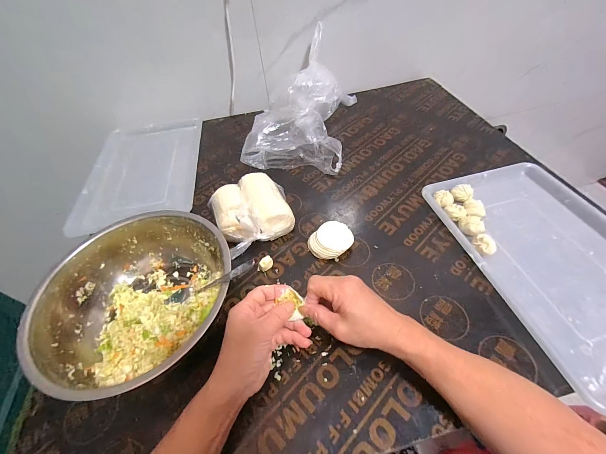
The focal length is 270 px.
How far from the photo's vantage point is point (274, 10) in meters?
0.630

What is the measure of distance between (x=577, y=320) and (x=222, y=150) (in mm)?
702

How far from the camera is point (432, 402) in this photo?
12.49 inches

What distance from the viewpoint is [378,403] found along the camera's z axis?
32.2cm

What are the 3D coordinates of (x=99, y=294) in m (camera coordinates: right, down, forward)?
(-0.313, 0.104, 0.420)

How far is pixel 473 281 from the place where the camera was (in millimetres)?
407

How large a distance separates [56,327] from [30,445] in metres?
0.129

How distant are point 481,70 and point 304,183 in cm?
174.5

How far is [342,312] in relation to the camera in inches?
11.93

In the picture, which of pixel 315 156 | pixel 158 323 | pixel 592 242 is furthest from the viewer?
pixel 315 156

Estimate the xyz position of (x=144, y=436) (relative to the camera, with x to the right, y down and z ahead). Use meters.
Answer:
(-0.182, 0.240, 0.314)

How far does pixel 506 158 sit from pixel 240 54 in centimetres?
64.6

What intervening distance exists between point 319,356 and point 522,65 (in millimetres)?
1946

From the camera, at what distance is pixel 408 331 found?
29.8 cm

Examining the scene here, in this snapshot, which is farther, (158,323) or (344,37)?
(344,37)

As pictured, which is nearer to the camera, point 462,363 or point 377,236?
point 462,363

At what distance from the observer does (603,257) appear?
407mm

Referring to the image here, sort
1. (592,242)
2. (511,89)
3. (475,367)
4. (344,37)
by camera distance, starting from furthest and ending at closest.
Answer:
(511,89) → (344,37) → (592,242) → (475,367)

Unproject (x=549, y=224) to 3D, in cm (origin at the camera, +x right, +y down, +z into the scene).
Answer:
(40.6, -0.4, 45.2)

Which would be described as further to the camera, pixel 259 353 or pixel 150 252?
pixel 150 252

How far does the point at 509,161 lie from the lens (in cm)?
57.2

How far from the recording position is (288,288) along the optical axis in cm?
36.2

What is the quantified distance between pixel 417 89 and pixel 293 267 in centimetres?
65.5
